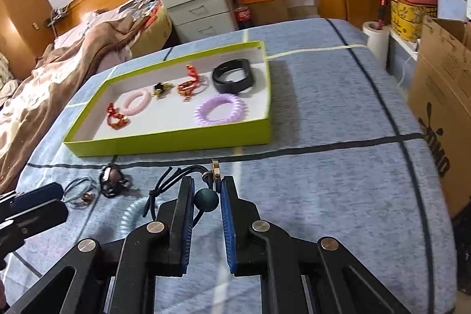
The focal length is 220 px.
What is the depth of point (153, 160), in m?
0.24
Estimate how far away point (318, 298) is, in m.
0.05
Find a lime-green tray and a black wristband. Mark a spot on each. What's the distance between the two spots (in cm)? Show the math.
Lime-green tray: pixel (151, 133), depth ~ 21.7 cm
Black wristband: pixel (224, 86), depth ~ 26.1 cm
Gap in the image plane ~ 9.3 cm
Depth gap = 26.1 - 21.7 = 4.4 cm
Total distance = sqrt(gap in the image plane**2 + depth gap**2) = sqrt(9.3**2 + 4.4**2) = 10.3 cm
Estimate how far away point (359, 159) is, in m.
0.15
